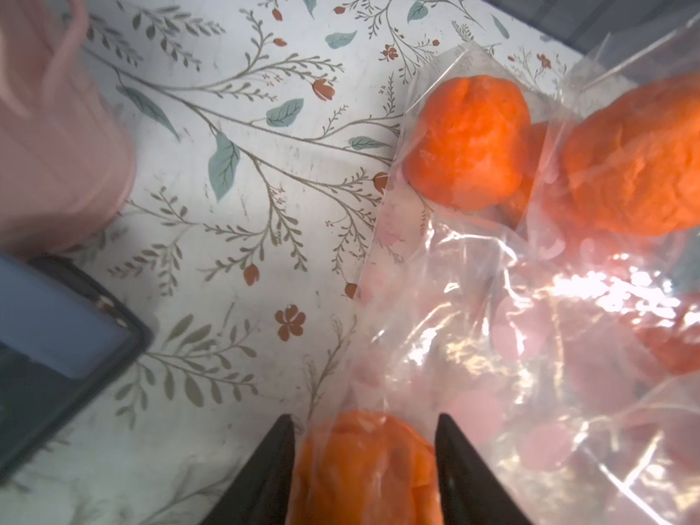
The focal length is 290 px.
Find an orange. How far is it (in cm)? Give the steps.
Location: (664, 161)
Endpoints: (657, 82), (692, 227)
Span in the image = √((692 - 657)² + (227 - 82)²) = 149 px
True span ≈ 5.7 cm
Depth = focal length · true span / span in the image = 290 · 5.7 / 149 = 11.1 cm
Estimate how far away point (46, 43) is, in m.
0.082
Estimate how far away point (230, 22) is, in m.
0.194
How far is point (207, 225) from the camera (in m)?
0.155
